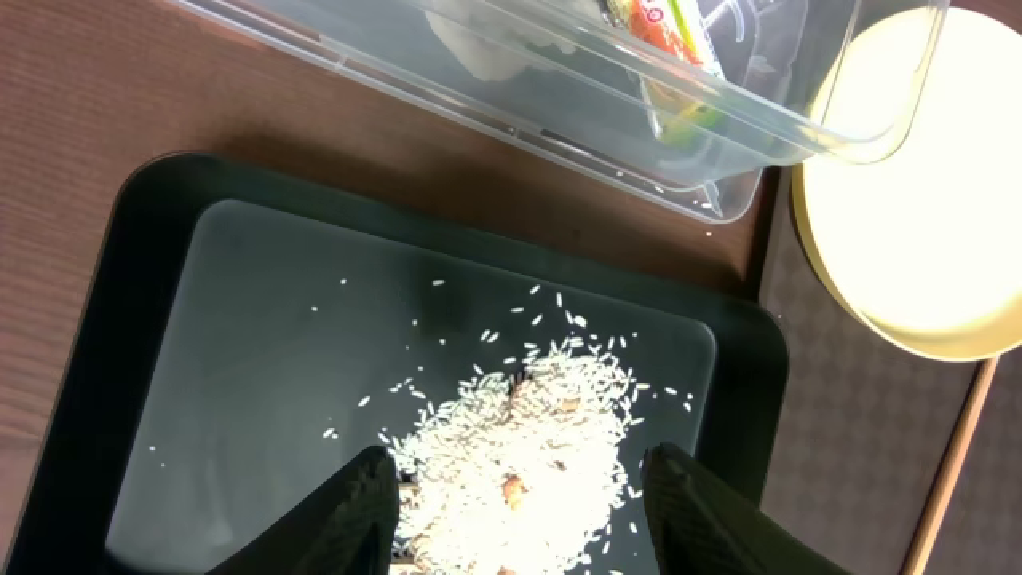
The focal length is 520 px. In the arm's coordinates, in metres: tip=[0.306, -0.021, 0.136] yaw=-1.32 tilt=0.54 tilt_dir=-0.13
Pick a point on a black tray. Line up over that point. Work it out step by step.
Black tray: pixel (217, 369)
Spot straight below the gripper: (443, 375)
Gap right in the image: about -0.094 m
Gap up in the image: about 0.002 m
Image right, in the arm's axes = (cos(yaw), sin(yaw)) = (cos(-1.32), sin(-1.32)) = (0.248, -0.969)
Image up, in the arm's axes = (-sin(yaw), cos(yaw)) = (0.969, 0.248)
Move = gap right * image right + gap up * image up = -0.094 * (0.248, -0.969) + 0.002 * (0.969, 0.248) = (-0.021, 0.092) m
New position = tip + move = (0.306, -0.021) + (-0.021, 0.092) = (0.285, 0.071) m
Length of the move = sqrt((-0.021)^2 + 0.092^2) = 0.094 m
Already lined up (within 0.02 m)? 0.094 >= 0.02, so no
